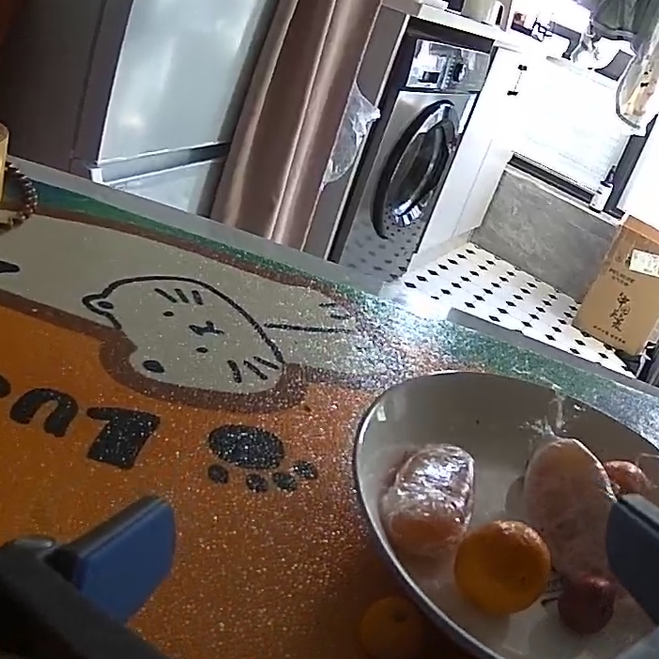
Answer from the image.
Measure the small orange located at (504, 556) to the plastic-wrapped fruit located at (426, 505), straight line. (Unit: centimeters) Round it. Reply in plain English.
They're about 4cm apart.
Check whether the small orange located at (504, 556) measures more than 9cm from side to side. Yes or no?
No
For the small orange located at (504, 556) and the white plate, whose distance to the camera is larger? Reply in plain English.
The white plate, by depth.
